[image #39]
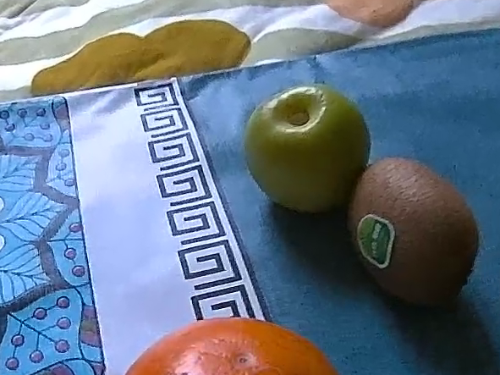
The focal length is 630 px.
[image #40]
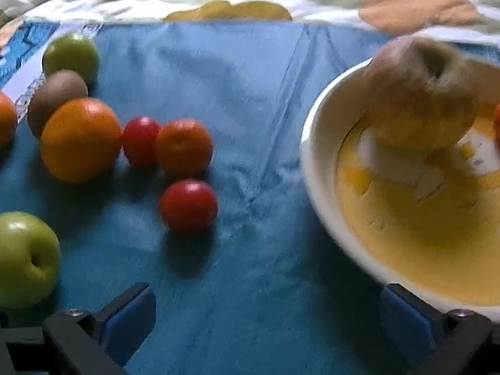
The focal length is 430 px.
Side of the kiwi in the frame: left.
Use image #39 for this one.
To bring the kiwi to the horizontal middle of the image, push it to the left.
